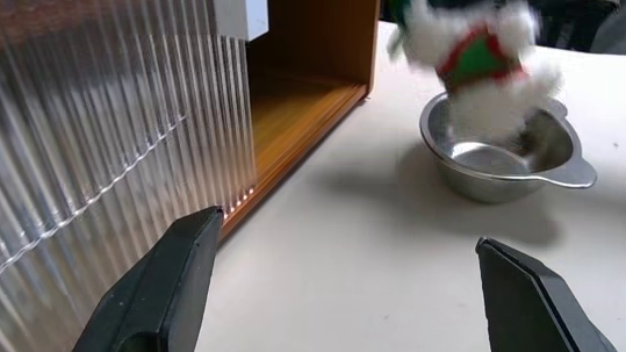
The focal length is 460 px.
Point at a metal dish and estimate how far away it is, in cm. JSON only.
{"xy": [552, 152], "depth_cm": 33.6}
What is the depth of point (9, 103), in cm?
14.3
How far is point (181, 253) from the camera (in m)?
0.081
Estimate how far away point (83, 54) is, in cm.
16.2
